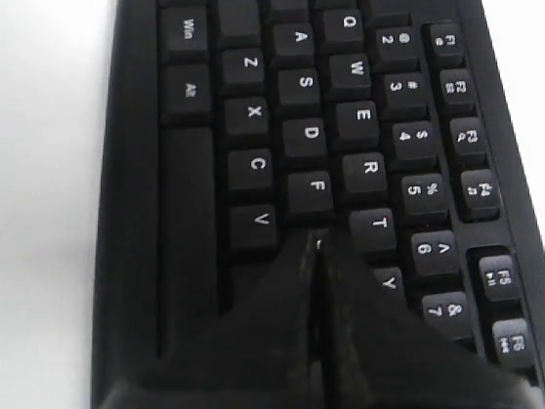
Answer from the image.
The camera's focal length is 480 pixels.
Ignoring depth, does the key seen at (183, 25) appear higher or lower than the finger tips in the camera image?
Higher.

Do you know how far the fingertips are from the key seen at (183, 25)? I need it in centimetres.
Approx. 10.9cm.

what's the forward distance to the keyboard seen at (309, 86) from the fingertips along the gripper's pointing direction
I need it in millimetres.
Approx. 67mm.

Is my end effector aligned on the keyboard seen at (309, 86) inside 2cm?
No.

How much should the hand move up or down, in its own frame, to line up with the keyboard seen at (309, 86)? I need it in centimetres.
Up by 3.7cm.

